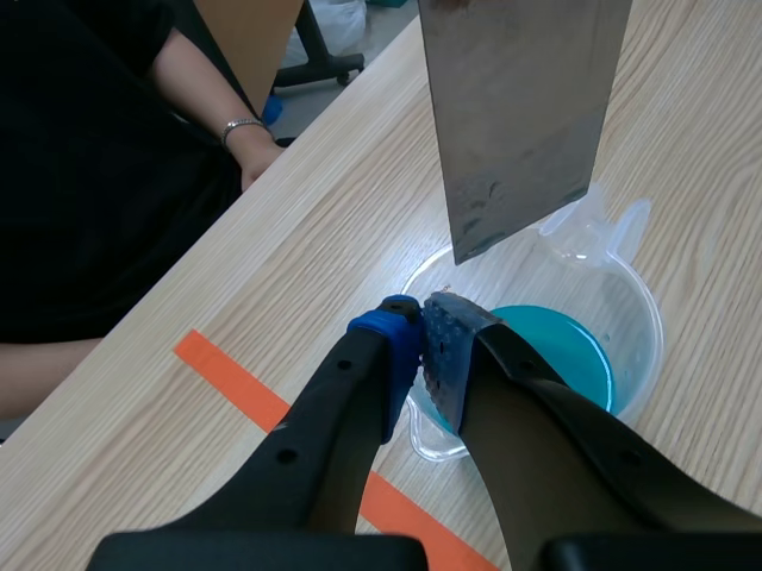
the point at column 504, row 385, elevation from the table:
15.6 cm
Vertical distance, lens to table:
24.2 cm
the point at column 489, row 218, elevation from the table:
14.6 cm
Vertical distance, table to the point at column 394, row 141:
0.0 cm
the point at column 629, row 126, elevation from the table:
0.0 cm
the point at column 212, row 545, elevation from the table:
19.9 cm
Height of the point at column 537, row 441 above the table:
15.8 cm
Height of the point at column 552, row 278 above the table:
5.4 cm
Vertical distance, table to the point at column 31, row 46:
10.2 cm
